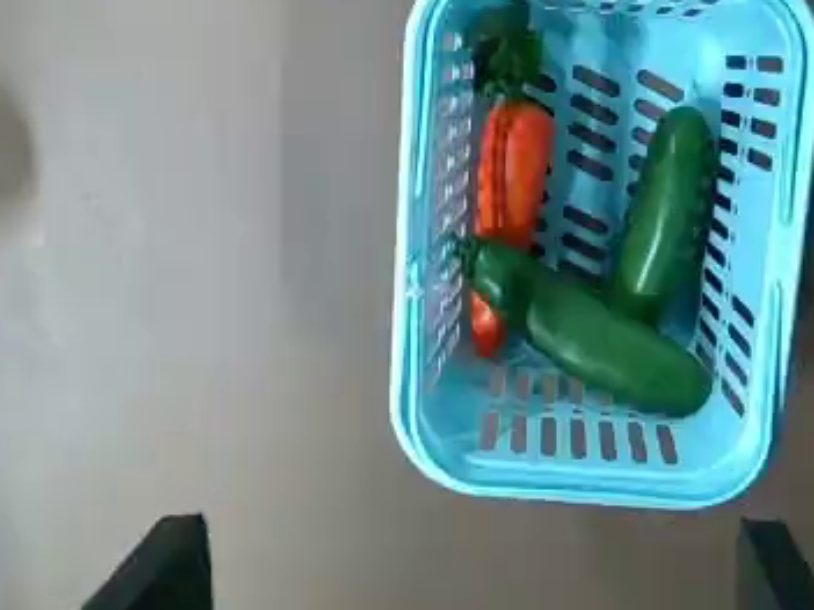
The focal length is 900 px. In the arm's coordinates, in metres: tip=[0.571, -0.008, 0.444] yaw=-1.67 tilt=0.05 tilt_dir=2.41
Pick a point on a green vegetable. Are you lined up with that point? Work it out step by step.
Green vegetable: at (601, 346)
Spot straight below the gripper: (537, 199)
Error right in the image ≈ 0.038 m
Error up in the image ≈ -0.082 m
Image right, in the arm's axes = (cos(yaw), sin(yaw)) = (cos(-1.67), sin(-1.67)) = (-0.099, -0.995)
Image up, in the arm's axes = (-sin(yaw), cos(yaw)) = (0.995, -0.099)
Move = error right × image right + error up × image up = 0.038 × (-0.099, -0.995) + (-0.082) × (0.995, -0.099) = (-0.085, -0.030) m
New position = tip + move = (0.571, -0.008) + (-0.085, -0.030) = (0.486, -0.038) m
Length of the move = √((-0.085)² + (-0.030)²) = 0.090 m
Lined up (within 0.02 m)? 0.090 ≥ 0.02, so no
